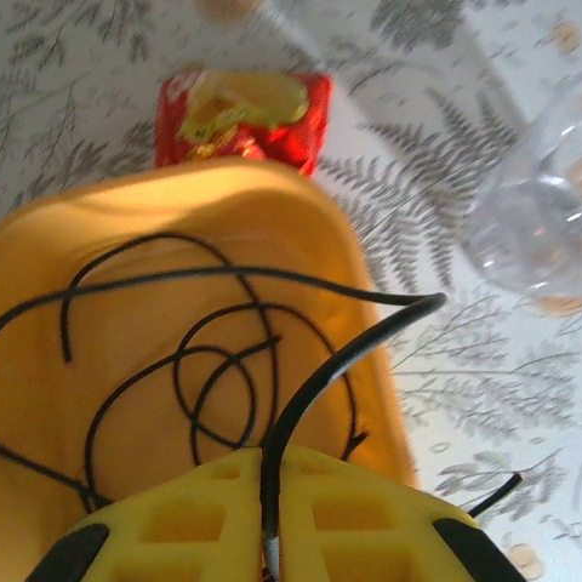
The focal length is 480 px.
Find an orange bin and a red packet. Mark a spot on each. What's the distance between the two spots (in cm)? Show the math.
Orange bin: at (261, 212), depth ≈ 22.2 cm
Red packet: at (215, 114), depth ≈ 21.1 cm
Offset across the image ≈ 4.7 cm
Depth offset = 22.2 - 21.1 = 1.1 cm
Distance = sqrt(offset across the image^2 + depth offset^2) = sqrt(4.7^2 + 1.1^2) = 4.8 cm
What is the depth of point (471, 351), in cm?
23.7
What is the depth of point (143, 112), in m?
0.262
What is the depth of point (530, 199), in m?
0.179
